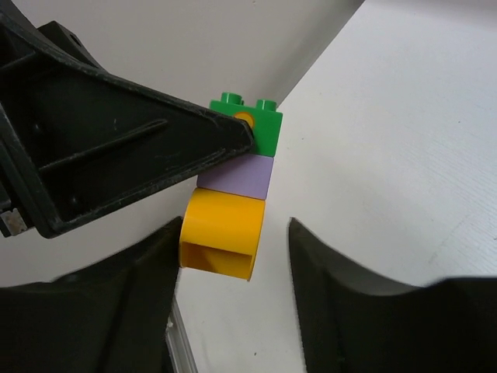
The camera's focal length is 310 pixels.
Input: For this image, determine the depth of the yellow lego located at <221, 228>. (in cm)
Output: 12.3
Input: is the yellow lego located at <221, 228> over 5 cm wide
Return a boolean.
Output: False
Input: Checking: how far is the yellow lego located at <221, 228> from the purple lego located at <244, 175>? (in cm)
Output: 2.5
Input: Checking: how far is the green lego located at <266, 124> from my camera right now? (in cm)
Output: 12.9
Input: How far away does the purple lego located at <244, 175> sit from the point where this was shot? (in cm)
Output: 13.2
